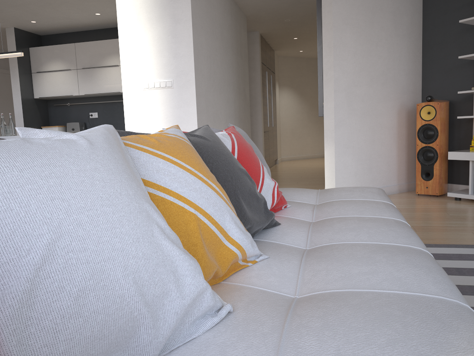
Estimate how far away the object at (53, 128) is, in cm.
681.6
